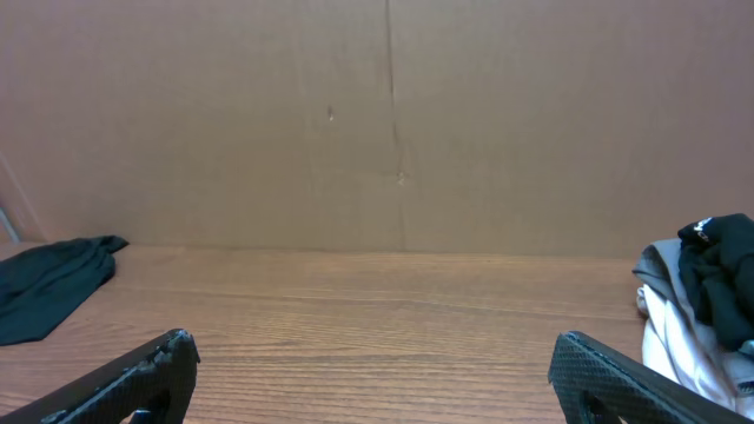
1. Distance from the jaw tips to the black cloth located at <715, 263> along the approach axis?
(A) 21 centimeters (B) 5 centimeters (C) 10 centimeters
A
2. sideways offset the black cloth located at <715, 263> vs gripper
(A) right 30 centimeters (B) left 30 centimeters
A
